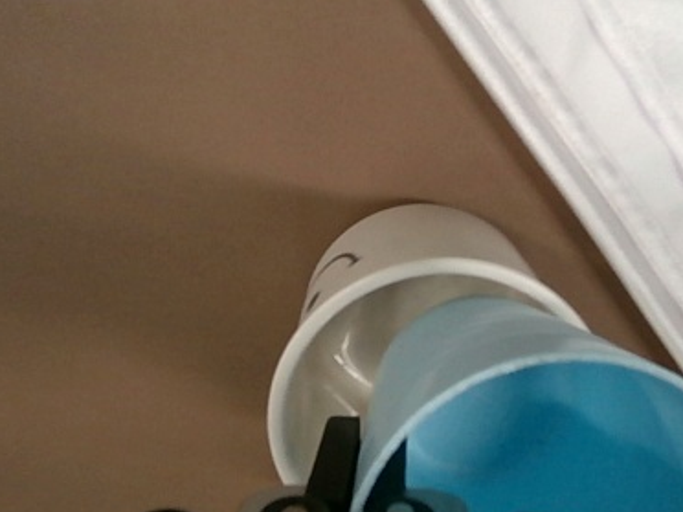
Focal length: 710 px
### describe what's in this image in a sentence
A gripper holds a light blue cup partly inside a larger white cup on a plain brown surface, with something white in the top right corner.

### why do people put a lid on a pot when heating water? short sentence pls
A lid traps heat and steam, so the water boils sooner.

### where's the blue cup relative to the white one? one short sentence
The blue cup is partly inside the white cup.

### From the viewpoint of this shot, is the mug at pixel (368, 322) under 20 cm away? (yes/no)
No.

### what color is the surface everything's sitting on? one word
Brown

